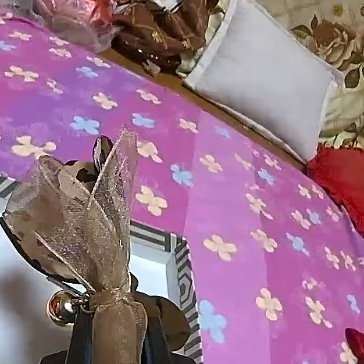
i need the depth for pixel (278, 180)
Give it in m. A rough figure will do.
0.64 metres
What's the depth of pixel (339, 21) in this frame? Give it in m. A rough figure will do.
0.93 metres
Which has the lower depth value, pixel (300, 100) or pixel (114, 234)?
pixel (114, 234)
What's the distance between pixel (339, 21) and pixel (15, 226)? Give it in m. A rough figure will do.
1.11 metres
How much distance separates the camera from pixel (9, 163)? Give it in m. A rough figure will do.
0.31 metres
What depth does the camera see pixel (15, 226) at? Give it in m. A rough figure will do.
0.12 metres
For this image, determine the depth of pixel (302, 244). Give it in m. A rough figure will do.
0.52 metres
